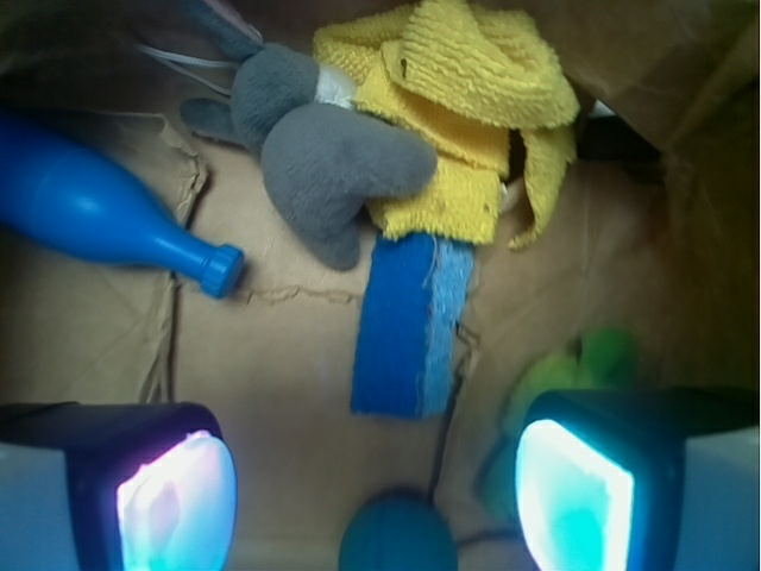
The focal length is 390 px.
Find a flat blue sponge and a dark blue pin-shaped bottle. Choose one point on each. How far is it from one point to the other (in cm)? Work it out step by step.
Flat blue sponge: at (410, 327), depth ≈ 12.0 cm
Dark blue pin-shaped bottle: at (106, 214), depth ≈ 11.1 cm
Offset in the image plane ≈ 9.5 cm
Depth offset = 12.0 - 11.1 = 0.9 cm
Straight-line distance = sqrt(offset in the image plane^2 + depth offset^2) = sqrt(9.5^2 + 0.9^2) = 9.5 cm
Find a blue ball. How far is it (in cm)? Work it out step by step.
Location: (397, 537)
Edge pixels: (346, 529), (448, 529)
Size in the image = 448 - 346 = 102 px
Actual size ≈ 3.4 cm
Depth = focal length * actual size / size in the image = 390 * 3.4 / 102 = 13.0 cm
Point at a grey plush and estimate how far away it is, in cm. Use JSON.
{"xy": [322, 149], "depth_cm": 9.8}
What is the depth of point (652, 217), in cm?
13.7
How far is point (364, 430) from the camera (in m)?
0.146
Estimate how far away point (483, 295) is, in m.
0.146
